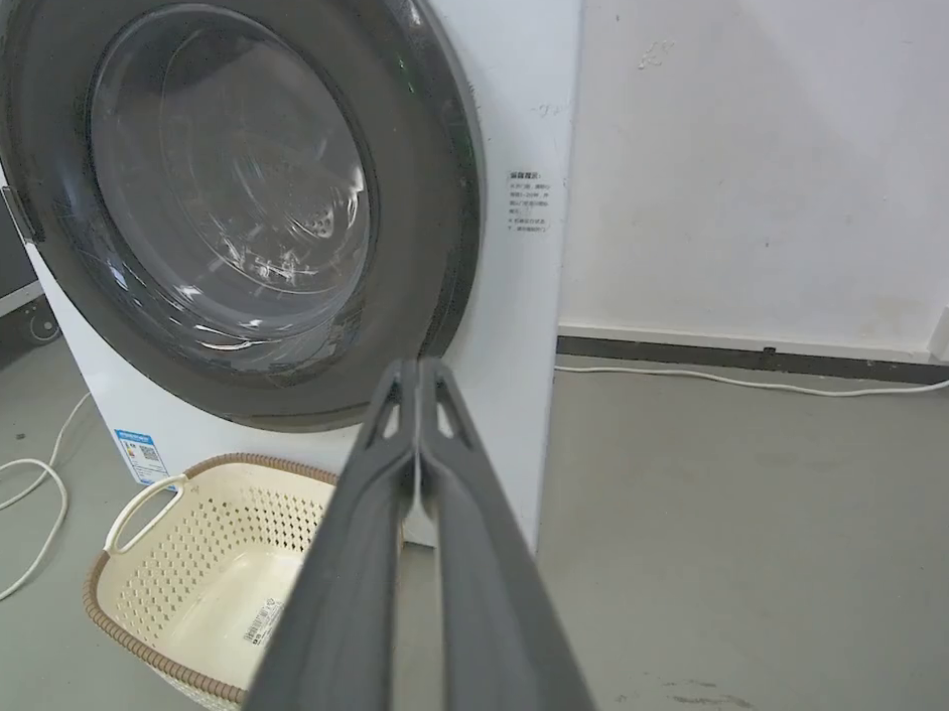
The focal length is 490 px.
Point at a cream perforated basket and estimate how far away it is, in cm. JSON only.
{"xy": [187, 588], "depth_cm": 61.5}
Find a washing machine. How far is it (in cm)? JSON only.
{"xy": [276, 150], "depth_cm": 45.3}
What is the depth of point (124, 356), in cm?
56.2
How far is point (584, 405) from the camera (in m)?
0.90
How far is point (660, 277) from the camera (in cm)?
89.9
